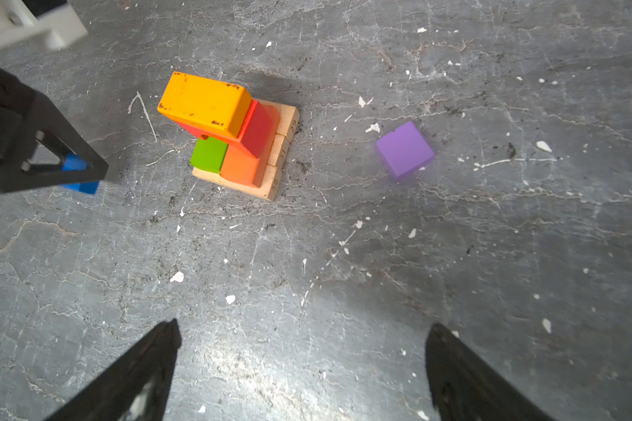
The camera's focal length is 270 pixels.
In standard pixel coordinates, does the purple block near (x=404, y=150) have a smaller x-coordinate than the blue block near (x=85, y=187)?
No.

To drag a cursor across this photo from the purple block near (x=404, y=150) to the blue block near (x=85, y=187), which way would you move the mouse, right or left?
Left.

